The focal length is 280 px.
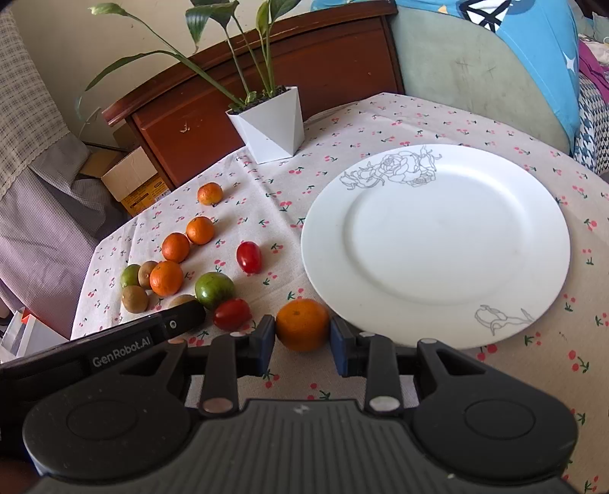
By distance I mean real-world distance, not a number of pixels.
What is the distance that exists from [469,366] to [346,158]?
27.8 centimetres

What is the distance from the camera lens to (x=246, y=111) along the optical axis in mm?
301

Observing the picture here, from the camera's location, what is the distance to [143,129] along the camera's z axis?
1.133ft

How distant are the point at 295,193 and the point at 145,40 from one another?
69.4 centimetres

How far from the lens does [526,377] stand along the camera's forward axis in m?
0.105

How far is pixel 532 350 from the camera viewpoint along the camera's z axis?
0.372ft

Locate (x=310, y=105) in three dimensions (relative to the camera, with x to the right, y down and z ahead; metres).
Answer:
(0.015, -0.244, 0.414)

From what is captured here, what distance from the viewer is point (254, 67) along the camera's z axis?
1.134 ft

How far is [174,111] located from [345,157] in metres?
0.257

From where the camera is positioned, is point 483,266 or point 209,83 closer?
point 483,266

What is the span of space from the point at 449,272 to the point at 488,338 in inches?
2.18

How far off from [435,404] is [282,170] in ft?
1.021

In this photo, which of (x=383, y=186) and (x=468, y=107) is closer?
(x=383, y=186)

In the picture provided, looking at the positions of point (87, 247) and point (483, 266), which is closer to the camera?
point (483, 266)

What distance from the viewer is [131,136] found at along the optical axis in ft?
2.143

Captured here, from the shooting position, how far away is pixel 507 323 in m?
0.117

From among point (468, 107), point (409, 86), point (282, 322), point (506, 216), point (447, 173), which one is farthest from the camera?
point (409, 86)

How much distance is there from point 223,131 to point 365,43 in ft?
0.919

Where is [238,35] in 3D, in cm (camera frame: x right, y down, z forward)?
(-8.4, -29.9, 29.3)

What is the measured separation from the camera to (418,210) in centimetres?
20.8

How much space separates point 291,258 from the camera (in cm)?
22.5

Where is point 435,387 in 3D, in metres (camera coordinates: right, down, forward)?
(0.034, 0.033, 0.061)

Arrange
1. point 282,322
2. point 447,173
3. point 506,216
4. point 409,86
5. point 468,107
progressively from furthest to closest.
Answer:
point 409,86, point 468,107, point 447,173, point 506,216, point 282,322
